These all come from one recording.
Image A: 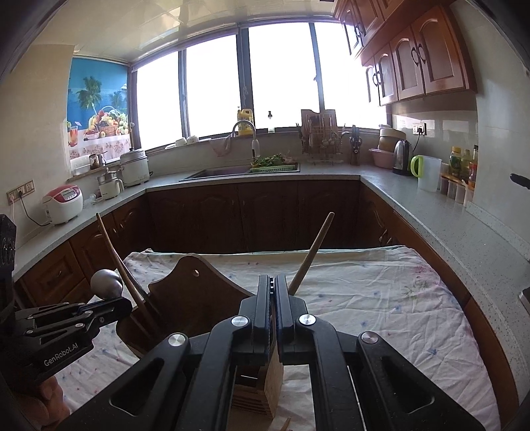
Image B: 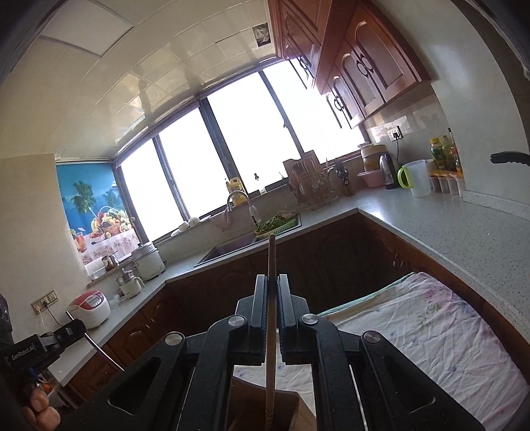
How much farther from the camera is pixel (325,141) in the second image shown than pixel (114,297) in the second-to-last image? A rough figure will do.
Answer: 156 centimetres
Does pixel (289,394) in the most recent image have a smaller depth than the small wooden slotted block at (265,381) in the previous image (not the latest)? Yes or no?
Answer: no
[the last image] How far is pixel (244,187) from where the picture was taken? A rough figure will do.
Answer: 180 centimetres
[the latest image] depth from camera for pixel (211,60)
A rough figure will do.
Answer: 124 centimetres
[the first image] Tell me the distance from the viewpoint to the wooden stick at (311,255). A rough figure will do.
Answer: 14 centimetres
